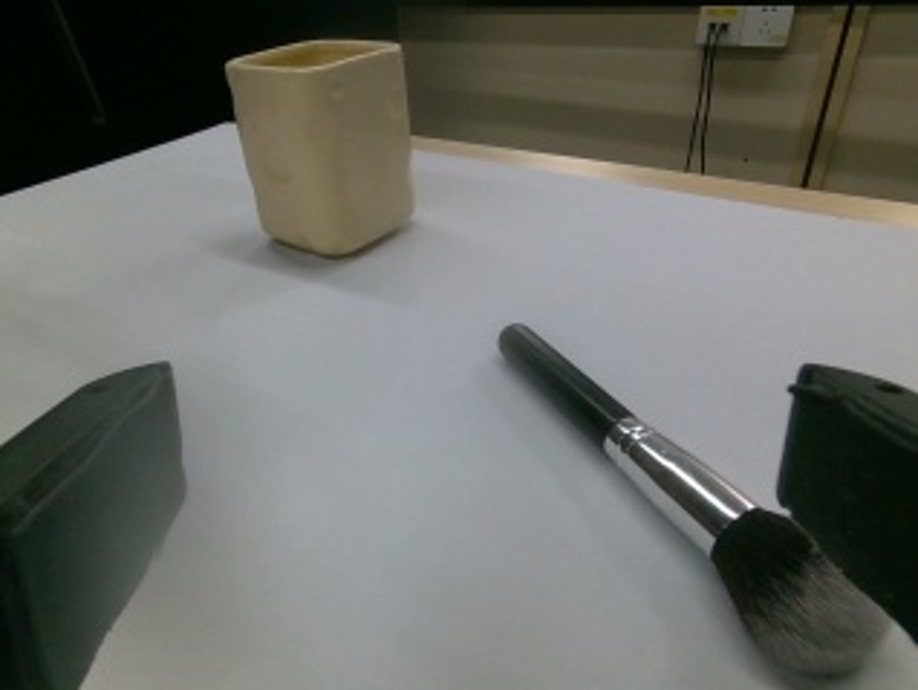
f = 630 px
What's the minimum gripper opening that fits around the silver ferrule? Reply in plain English. To grasp the silver ferrule, the gripper must open about 0.019 meters.
Sanity check: how long is the silver ferrule really? Reply in plain English. Physically, the silver ferrule is about 0.047 meters in length.
Planning a pinch grasp on the cream square cup: how wide is it? Reply in plain English. The breadth of the cream square cup is about 0.098 meters.
